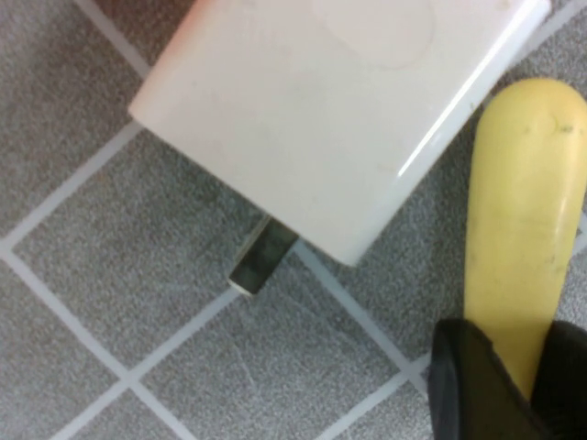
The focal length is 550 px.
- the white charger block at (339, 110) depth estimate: 0.083 meters
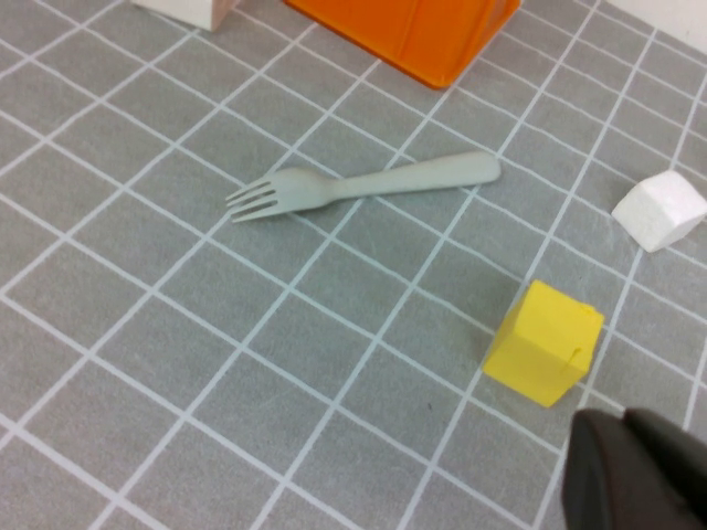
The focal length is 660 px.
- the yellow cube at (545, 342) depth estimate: 0.284 meters
